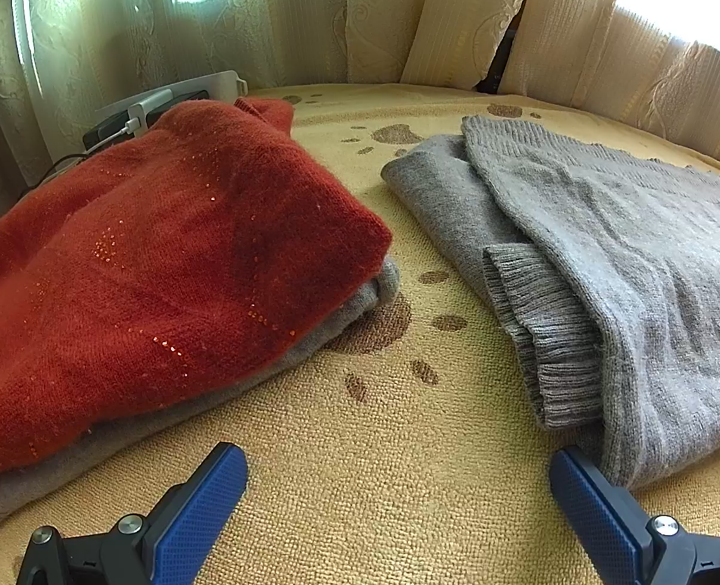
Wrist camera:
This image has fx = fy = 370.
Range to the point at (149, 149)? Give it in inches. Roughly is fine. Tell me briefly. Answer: About 7 inches.
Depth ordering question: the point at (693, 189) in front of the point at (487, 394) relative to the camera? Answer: No
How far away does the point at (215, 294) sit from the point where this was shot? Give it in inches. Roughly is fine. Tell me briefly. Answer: About 5 inches.
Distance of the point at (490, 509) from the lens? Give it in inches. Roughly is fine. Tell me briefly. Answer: About 4 inches.
